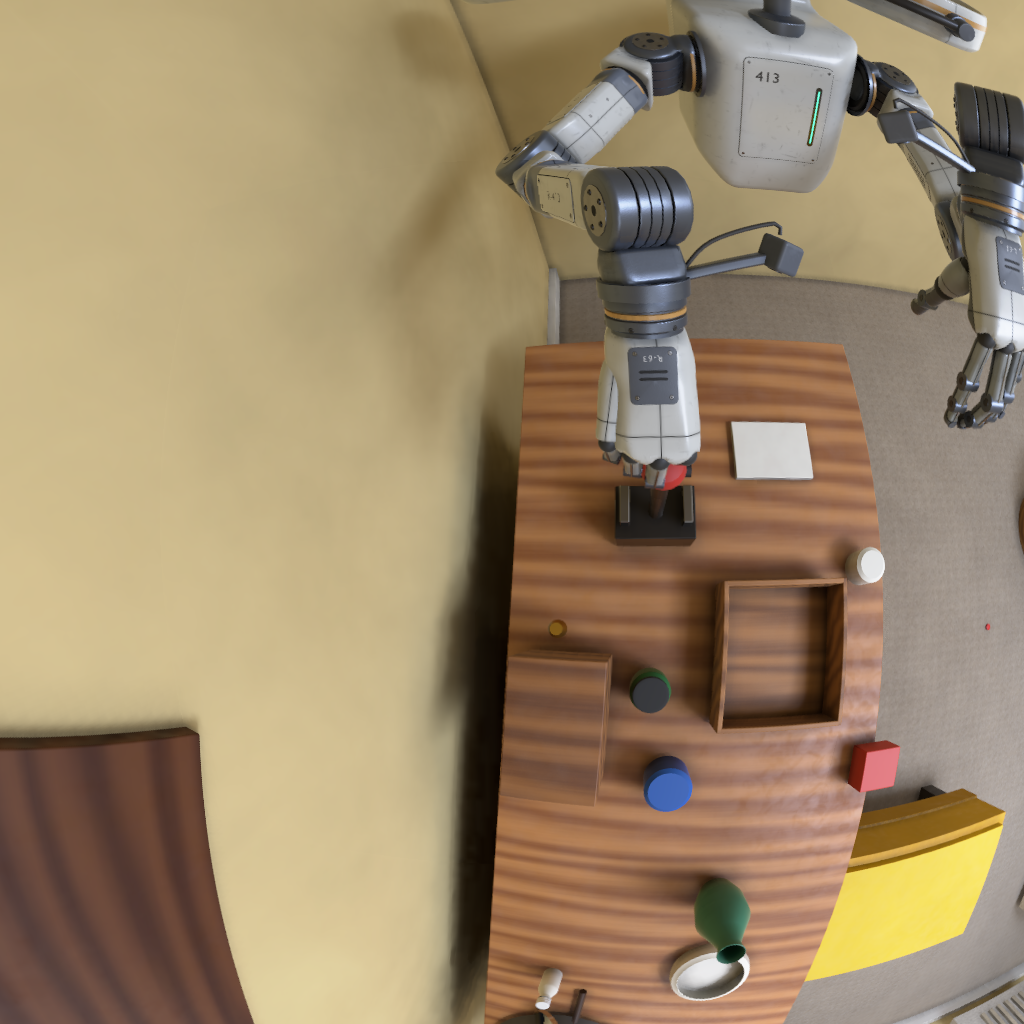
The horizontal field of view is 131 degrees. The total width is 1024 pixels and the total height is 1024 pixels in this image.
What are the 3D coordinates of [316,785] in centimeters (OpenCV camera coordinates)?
(-22.5, 31.4, 41.4)

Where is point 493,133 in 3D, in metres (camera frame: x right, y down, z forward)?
(-0.057, -1.163, 1.032)

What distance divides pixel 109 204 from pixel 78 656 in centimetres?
32.2

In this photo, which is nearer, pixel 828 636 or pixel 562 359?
pixel 828 636

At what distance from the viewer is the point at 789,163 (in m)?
0.44

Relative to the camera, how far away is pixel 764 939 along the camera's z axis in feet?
1.46

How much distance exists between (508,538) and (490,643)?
0.946ft

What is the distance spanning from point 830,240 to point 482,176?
4.904 feet

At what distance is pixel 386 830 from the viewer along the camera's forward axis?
1.766ft

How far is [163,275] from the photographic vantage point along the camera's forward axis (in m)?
0.24

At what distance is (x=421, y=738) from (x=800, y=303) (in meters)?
2.14

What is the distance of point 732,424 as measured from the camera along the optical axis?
0.68m

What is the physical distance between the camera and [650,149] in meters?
1.13

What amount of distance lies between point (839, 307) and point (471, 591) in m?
2.00

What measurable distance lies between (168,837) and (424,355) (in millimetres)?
723

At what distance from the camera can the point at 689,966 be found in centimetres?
44.1

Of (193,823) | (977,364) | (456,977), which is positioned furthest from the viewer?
(456,977)

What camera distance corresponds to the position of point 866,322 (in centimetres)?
145.2

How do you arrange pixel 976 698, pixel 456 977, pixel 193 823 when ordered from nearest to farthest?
pixel 193 823
pixel 456 977
pixel 976 698

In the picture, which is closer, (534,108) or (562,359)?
(562,359)

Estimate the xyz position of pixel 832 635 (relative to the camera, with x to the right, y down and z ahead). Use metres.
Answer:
(0.489, 0.188, 0.544)

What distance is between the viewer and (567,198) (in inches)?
10.97

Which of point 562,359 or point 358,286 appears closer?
point 358,286
